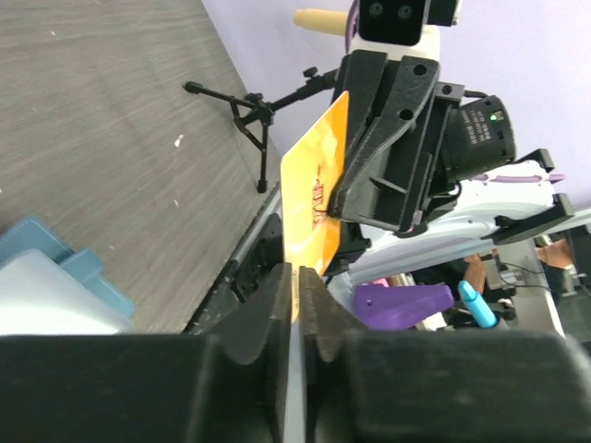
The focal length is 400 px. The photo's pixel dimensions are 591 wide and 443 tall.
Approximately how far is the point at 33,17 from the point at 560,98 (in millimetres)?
763

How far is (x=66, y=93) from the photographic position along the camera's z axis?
14.07 inches

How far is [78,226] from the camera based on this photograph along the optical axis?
326 millimetres

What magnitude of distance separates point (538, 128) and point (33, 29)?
75.7cm

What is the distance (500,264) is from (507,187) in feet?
2.187

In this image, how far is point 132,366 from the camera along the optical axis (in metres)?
0.033

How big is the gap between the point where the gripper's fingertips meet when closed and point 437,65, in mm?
153

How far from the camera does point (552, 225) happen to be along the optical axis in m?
0.491

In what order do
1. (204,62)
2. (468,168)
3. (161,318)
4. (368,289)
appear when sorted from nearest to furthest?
(468,168), (161,318), (204,62), (368,289)

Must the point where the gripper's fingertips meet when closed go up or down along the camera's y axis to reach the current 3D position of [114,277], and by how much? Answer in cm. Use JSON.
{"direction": "down", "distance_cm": 2.9}

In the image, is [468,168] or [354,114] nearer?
[354,114]

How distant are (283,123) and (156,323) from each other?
52.8cm

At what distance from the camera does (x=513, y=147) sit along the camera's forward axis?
29.2 centimetres

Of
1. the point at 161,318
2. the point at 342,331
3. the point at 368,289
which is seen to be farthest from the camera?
the point at 368,289

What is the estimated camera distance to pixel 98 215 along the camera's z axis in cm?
34.7

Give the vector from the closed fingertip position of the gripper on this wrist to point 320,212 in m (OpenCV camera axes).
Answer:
(0.012, -0.022, 0.014)

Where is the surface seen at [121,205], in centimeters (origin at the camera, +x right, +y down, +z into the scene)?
(-16.2, -1.5, 37.3)

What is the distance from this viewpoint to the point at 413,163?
0.759 feet

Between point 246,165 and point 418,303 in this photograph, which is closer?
point 246,165

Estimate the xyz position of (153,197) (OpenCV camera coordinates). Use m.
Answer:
(-0.148, -0.024, 0.417)

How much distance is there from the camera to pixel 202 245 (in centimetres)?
46.8

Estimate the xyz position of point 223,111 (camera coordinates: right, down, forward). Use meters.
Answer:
(-0.111, -0.171, 0.620)

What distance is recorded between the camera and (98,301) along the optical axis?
25.7cm

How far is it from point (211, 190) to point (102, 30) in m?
0.212

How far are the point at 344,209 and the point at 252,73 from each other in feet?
2.114

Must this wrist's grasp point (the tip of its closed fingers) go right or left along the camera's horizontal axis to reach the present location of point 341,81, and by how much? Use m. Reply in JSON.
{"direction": "right", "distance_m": 0.029}

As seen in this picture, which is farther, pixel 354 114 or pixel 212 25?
pixel 212 25
